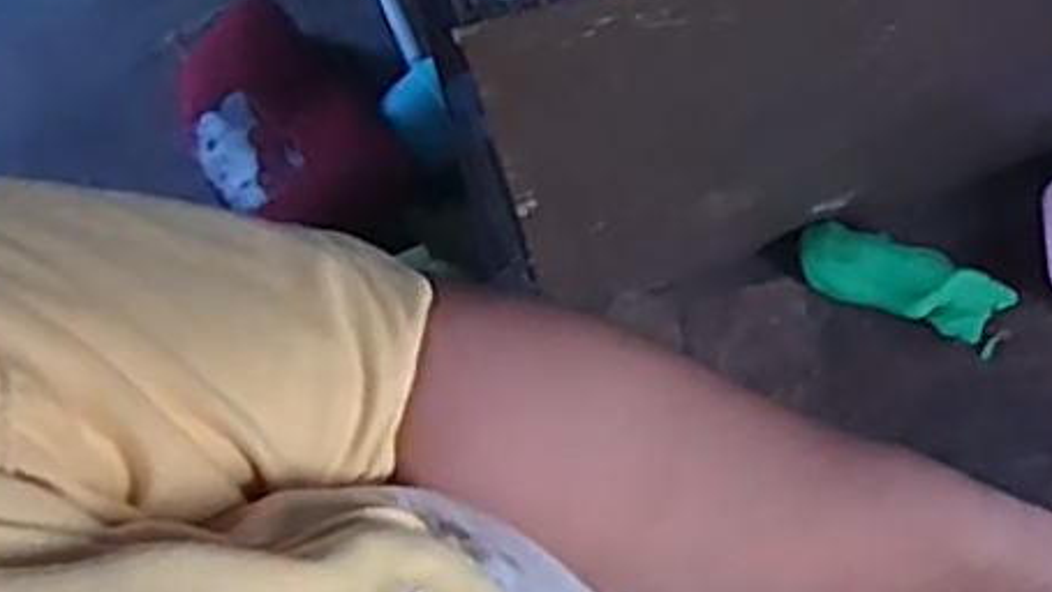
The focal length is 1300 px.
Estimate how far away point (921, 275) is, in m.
0.594
